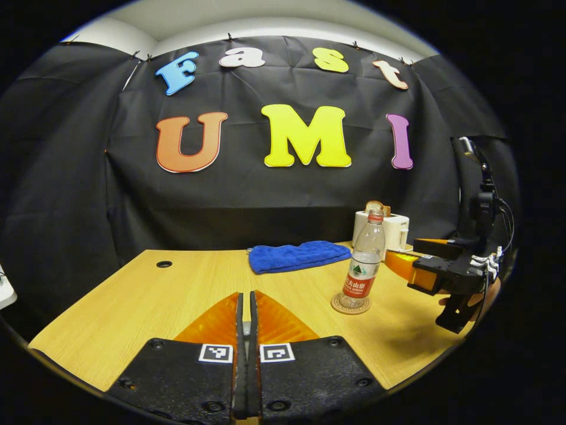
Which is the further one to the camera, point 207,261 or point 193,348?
point 207,261

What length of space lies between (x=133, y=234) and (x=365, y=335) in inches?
35.21

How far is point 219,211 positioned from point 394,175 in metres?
0.760

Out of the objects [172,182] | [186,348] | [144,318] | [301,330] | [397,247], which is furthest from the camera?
[172,182]

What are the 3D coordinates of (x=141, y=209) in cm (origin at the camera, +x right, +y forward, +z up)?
(-58.1, 61.9, 1.8)

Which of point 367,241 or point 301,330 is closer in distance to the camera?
point 301,330

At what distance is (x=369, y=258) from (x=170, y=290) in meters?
0.430

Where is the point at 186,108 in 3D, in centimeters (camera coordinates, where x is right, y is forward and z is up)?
(-39.9, 63.3, 52.9)

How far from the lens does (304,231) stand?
0.713 metres

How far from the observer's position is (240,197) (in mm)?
660

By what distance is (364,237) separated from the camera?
304 mm

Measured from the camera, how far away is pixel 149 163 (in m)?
0.602

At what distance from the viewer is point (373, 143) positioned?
0.695 metres

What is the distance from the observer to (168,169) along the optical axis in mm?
619

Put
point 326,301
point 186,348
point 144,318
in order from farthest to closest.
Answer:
point 326,301, point 144,318, point 186,348

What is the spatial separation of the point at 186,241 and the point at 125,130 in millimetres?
664

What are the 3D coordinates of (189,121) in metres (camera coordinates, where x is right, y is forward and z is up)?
(-0.371, 0.634, 0.443)

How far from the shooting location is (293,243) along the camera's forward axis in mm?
717

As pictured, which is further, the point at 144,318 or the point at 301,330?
the point at 144,318

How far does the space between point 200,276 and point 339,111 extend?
0.865 meters

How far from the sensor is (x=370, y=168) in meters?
0.702

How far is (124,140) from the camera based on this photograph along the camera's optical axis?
1.825ft

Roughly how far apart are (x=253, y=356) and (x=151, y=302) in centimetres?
37.0
